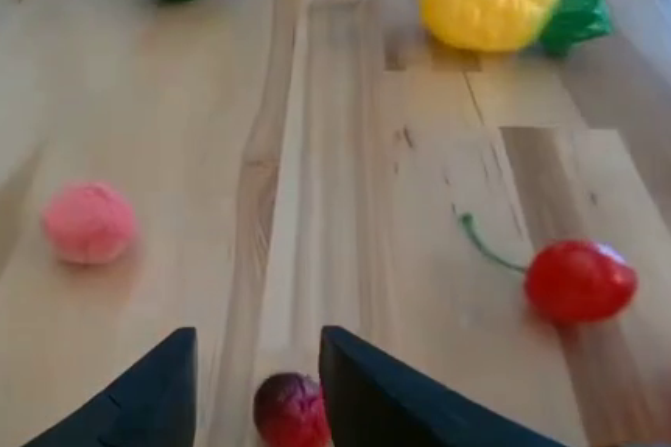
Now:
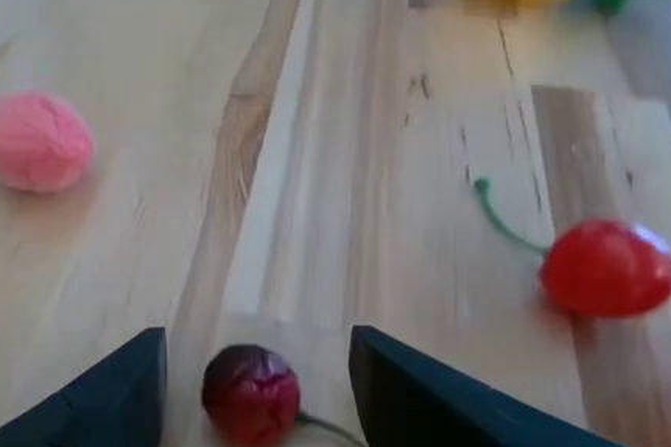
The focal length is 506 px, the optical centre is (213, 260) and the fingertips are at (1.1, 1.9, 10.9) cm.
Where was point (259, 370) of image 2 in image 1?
[299, 393]
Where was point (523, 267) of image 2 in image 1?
[511, 284]
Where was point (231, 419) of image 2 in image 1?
[279, 436]
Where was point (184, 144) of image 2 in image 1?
[208, 209]
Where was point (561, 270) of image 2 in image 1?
[539, 285]
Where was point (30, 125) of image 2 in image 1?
[87, 211]
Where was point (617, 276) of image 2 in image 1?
[585, 287]
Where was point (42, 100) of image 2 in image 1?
[95, 190]
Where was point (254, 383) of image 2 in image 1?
[297, 405]
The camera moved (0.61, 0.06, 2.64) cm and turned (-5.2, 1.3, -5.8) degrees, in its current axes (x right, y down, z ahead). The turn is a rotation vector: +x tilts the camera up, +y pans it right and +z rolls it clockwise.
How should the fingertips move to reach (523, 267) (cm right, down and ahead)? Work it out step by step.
Match in image 1: (511, 284)
Lens distortion: small
Without the rotation = (511, 284) rotated by (5.2, -1.3, 5.8) degrees = (493, 267)
Parallax in x = 493 - 523 = -30 px
Pixels from centre = 493 - 213 = 280 px
Depth = (focal length * move right - pixels from centre * move ahead) / parallax = (506 * 0.61 - 280 * 2.64) / (-30) = (308.66 - 739.2) / (-30) = -430.54 / (-30) = 14.4 cm
Right of the camera = (x - centre x) * depth / focal length = (523 - 213) * 14.4 / 506 = 8.8 cm
Down from the camera = (y - centre y) * depth / focal length = (267 - 260) * 14.4 / 506 = 0.2 cm
From the fingertips = (right, down, depth) - fingertips = (8.8, 0.2, 14.4) - (1.1, 1.9, 10.9) = (7.7, -1.7, 3.5) cm
Is that point where the fingertips would close? no
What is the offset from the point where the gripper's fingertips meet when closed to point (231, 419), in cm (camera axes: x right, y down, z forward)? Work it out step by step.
Match in image 1: (279, 436)
Lens distortion: small
Without the rotation = (279, 436) rotated by (5.2, -1.3, 5.8) degrees = (250, 391)
Parallax in y = 391 - 419 = -28 px
Pixels from centre = 391 - 260 = 131 px
Depth = (focal length * move down - pixels from centre * move ahead) / parallax = (506 * 0.06 - 131 * 2.64) / (-28) = (30.36 - 345.84) / (-28) = -315.48 / (-28) = 11.3 cm
Right of the camera = (x - centre x) * depth / focal length = (231 - 213) * 11.3 / 506 = 0.4 cm
Down from the camera = (y - centre y) * depth / focal length = (419 - 260) * 11.3 / 506 = 3.6 cm
From the fingertips = (right, down, depth) - fingertips = (0.4, 3.6, 11.3) - (1.1, 1.9, 10.9) = (-0.7, 1.7, 0.4) cm
Is that point where the fingertips would close? maybe
